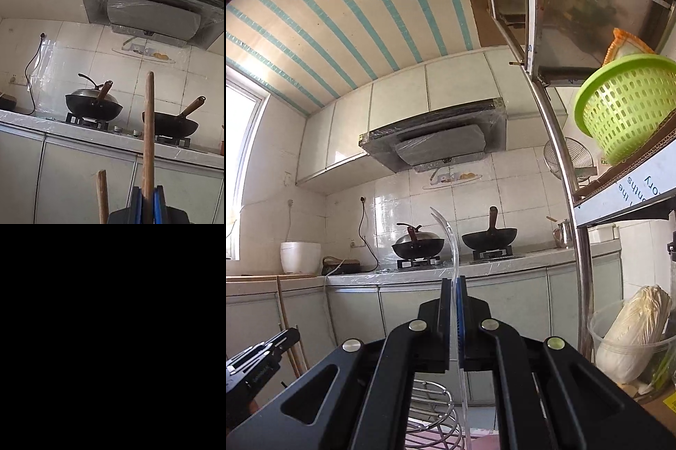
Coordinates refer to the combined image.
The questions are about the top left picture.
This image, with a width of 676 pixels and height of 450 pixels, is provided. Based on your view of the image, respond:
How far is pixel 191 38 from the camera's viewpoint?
140.8 centimetres

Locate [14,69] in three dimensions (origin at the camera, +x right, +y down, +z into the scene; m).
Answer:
(-0.754, -0.337, 1.539)

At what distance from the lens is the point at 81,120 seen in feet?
3.955

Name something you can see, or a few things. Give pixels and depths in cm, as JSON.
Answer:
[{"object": "long wooden chopstick", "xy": [149, 128], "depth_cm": 14.7}]

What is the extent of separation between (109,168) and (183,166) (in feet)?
1.005

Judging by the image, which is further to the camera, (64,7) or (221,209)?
(64,7)

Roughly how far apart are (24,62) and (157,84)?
100.9 centimetres

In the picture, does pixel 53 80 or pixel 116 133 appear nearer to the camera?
pixel 116 133

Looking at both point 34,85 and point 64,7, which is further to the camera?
point 34,85

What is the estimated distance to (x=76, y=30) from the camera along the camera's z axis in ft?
5.114

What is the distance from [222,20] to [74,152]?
1084 mm

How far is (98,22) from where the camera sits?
154.0cm

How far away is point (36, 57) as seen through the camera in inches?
60.89

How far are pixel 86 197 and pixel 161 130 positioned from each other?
0.525 metres

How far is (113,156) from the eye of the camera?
2.844 feet

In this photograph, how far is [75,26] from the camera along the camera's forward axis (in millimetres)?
1564

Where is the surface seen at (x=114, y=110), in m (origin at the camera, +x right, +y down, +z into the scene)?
(0.015, -0.009, 1.155)

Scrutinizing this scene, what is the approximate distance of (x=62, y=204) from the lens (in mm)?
852
